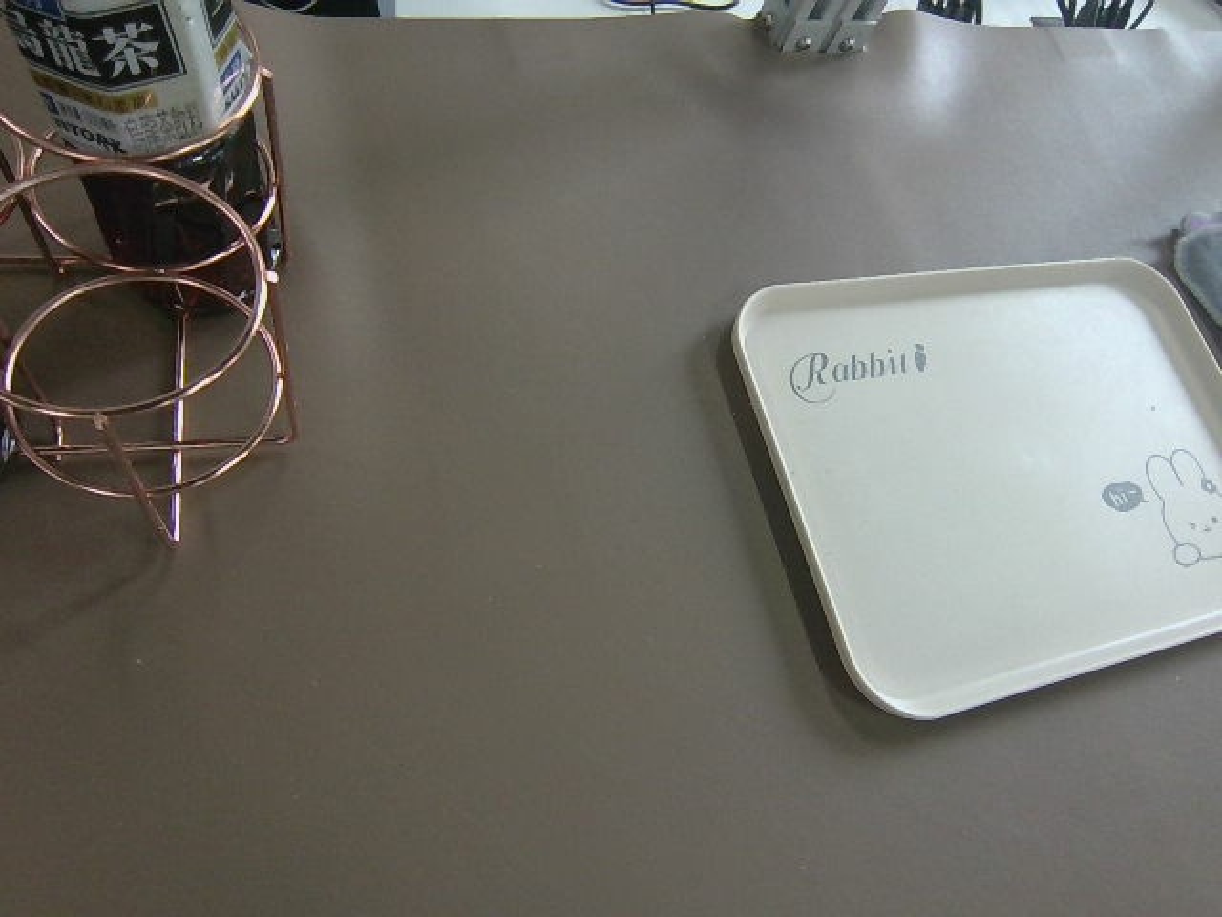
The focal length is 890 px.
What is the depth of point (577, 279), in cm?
44.1
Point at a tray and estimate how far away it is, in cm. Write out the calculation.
Location: (995, 438)
Endpoints: (950, 272), (1074, 675)
Apparent size = sqrt((1074 - 950)^2 + (675 - 272)^2) = 422 px
Actual size: about 22.5 cm
Depth = focal length * actual size / apparent size = 890 * 22.5 / 422 = 47.5 cm
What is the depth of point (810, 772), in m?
0.37
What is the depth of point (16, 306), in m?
0.36
